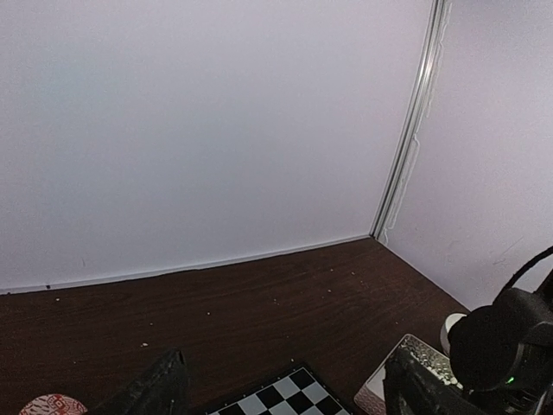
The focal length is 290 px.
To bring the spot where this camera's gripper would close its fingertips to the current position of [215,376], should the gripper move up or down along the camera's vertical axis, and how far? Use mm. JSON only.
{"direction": "down", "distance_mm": 196}

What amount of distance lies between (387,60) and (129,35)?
636mm

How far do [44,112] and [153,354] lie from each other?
1.451ft

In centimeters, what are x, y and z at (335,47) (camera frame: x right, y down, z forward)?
(11.9, -39.1, 59.1)

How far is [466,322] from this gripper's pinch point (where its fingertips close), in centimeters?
14.3

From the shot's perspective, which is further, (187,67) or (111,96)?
(187,67)

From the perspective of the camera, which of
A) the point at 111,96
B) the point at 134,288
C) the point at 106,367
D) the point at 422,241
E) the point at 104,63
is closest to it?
the point at 106,367

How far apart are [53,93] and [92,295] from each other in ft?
1.244

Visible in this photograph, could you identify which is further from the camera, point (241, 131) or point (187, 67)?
point (241, 131)

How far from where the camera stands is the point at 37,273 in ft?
1.465

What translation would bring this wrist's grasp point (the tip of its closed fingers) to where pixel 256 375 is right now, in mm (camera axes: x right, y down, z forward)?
(-46, 201, 322)

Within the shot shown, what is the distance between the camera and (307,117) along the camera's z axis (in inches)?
25.32

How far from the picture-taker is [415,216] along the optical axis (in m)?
0.872

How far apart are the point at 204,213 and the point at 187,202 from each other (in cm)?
5.0

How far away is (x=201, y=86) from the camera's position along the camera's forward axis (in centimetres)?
48.9

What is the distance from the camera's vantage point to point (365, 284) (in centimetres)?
69.8

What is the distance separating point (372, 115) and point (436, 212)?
0.349m

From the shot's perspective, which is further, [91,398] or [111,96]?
[111,96]

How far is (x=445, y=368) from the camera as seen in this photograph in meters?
0.438

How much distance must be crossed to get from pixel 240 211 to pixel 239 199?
0.103 feet

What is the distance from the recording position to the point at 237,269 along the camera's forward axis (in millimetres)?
662

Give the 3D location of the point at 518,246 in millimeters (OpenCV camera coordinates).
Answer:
(610, 80, 586)

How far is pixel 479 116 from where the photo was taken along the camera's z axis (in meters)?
0.646

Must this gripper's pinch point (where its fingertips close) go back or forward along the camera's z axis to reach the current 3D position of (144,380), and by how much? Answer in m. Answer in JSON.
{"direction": "back", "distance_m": 0.025}

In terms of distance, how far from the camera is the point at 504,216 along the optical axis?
0.619 m

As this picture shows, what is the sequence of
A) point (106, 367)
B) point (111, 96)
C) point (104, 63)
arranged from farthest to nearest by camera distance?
point (111, 96) > point (104, 63) > point (106, 367)

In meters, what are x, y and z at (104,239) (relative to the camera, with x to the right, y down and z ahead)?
(-0.362, 0.048, 0.511)
